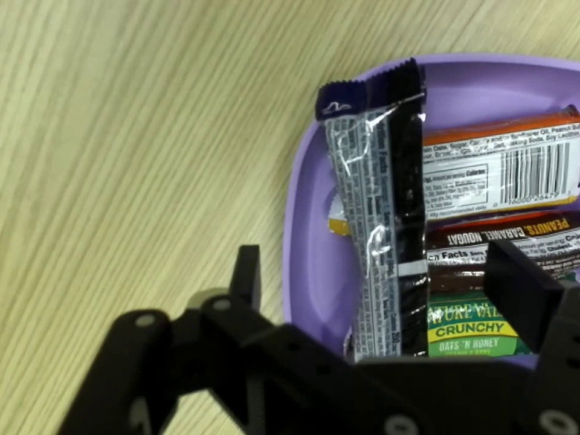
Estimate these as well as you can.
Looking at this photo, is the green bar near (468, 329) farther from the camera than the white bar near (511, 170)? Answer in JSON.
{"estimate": true}
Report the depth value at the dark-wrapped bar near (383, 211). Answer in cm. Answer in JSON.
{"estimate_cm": 19.0}
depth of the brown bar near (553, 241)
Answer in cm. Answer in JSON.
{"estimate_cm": 21.4}
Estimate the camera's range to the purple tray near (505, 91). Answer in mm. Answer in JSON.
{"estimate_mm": 214}
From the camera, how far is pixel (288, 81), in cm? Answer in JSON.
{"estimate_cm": 21.2}
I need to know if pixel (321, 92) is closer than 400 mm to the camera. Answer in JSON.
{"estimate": true}
